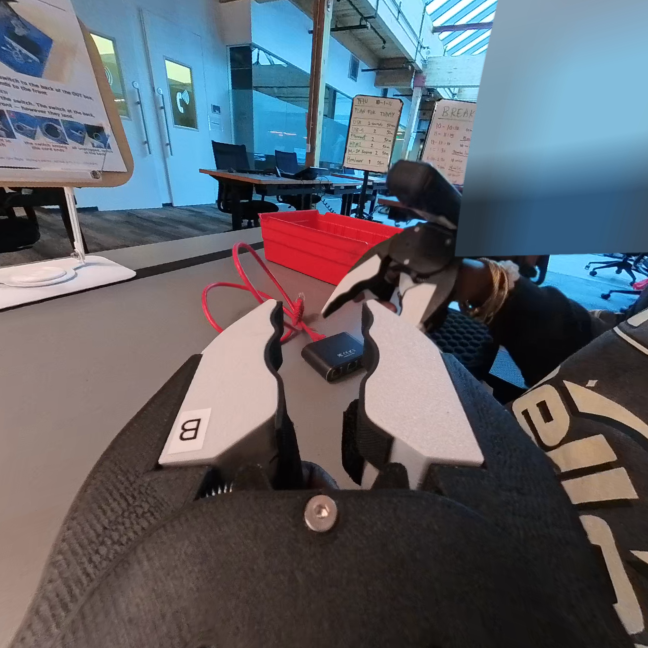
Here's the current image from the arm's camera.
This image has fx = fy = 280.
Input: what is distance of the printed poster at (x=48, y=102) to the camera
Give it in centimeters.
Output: 38.3
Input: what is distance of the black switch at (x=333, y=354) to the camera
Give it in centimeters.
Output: 31.9
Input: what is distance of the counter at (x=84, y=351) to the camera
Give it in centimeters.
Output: 30.9
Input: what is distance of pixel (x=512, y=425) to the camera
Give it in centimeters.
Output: 6.9
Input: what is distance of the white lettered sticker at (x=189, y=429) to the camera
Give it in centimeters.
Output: 6.8
